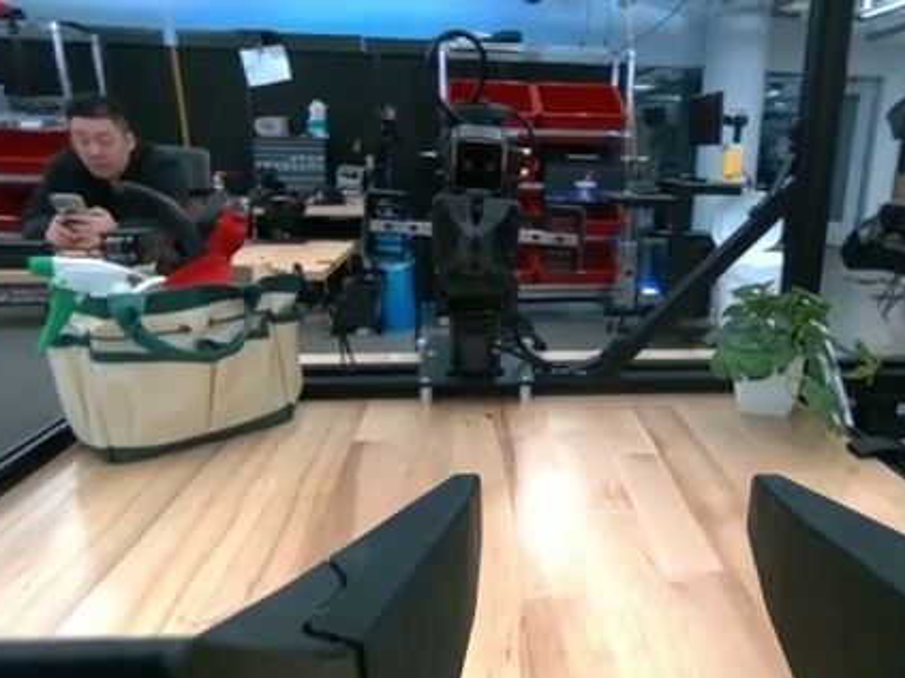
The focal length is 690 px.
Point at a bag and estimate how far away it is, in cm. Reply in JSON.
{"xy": [174, 360], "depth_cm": 56.3}
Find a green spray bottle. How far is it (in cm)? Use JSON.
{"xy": [78, 276], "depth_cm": 54.3}
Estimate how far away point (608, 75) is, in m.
4.76
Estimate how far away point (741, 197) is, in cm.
391.6
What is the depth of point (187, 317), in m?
0.57
